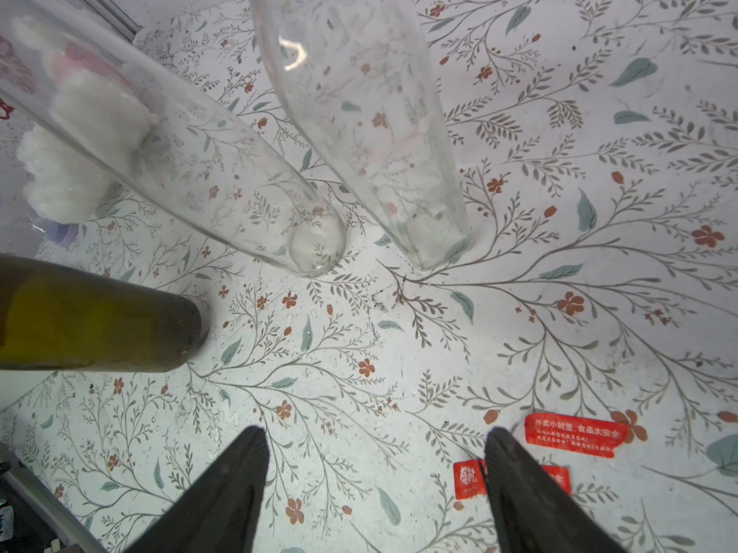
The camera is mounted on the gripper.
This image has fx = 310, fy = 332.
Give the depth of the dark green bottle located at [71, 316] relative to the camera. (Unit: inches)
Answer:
approx. 9.3 in
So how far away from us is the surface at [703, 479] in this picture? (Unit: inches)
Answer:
approx. 6.9 in
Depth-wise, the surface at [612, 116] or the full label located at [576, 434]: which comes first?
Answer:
the full label located at [576, 434]
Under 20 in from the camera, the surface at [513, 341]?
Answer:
yes
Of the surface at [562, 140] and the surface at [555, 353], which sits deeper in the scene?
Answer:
the surface at [562, 140]
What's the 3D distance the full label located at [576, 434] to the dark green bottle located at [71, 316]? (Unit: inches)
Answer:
approx. 14.5 in
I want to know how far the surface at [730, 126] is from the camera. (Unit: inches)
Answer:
approx. 8.2 in
